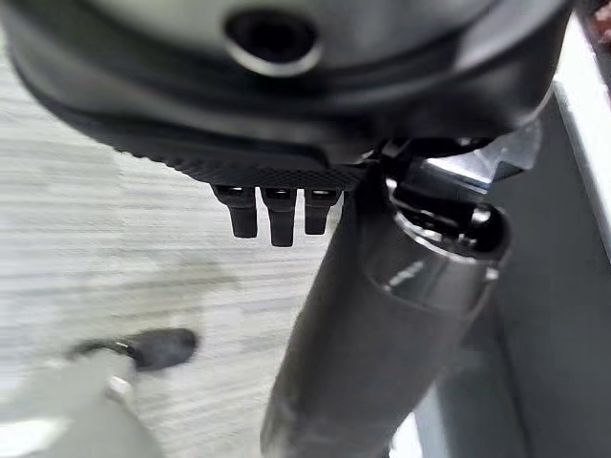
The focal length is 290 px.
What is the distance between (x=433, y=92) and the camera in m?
0.052

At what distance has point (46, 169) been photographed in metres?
0.514

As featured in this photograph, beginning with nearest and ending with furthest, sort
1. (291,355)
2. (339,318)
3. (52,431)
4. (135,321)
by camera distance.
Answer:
1. (339,318)
2. (291,355)
3. (52,431)
4. (135,321)

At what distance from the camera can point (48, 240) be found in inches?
19.57

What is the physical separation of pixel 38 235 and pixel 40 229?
0.010 m

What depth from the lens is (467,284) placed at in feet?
0.246

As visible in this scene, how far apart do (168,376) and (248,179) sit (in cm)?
59.5

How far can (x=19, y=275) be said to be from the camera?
0.471 m

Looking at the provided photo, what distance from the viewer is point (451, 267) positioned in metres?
0.074

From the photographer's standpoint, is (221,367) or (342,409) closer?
(342,409)

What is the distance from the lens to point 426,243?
7.5cm

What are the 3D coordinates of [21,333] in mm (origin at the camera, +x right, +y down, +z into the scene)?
(-480, 151, 460)

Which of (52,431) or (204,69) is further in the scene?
(52,431)

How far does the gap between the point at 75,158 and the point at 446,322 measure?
2.257 feet

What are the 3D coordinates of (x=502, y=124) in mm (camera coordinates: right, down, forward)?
(38, -24, 61)

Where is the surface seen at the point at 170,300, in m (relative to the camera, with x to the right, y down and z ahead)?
(-0.289, 0.117, 0.563)

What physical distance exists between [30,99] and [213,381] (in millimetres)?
626

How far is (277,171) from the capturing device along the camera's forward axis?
84 mm

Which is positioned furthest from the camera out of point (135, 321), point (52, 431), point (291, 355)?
point (135, 321)

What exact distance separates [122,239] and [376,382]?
0.596 metres

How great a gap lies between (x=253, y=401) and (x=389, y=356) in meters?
0.615

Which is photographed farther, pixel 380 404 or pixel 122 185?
pixel 122 185

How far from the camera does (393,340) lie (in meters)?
0.087
